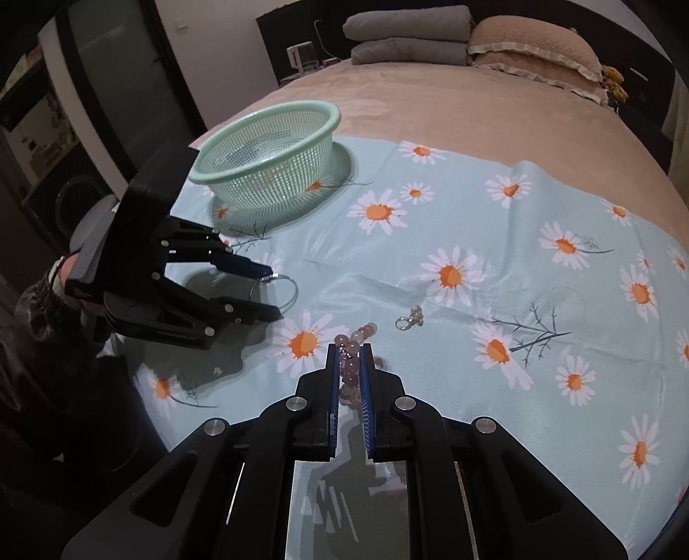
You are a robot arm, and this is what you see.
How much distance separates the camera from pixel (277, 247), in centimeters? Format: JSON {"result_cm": 26.4}
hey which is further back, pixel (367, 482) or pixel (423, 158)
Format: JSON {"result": "pixel (423, 158)"}
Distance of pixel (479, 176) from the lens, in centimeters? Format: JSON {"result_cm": 26.8}
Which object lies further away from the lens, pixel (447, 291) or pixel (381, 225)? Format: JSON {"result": "pixel (381, 225)"}
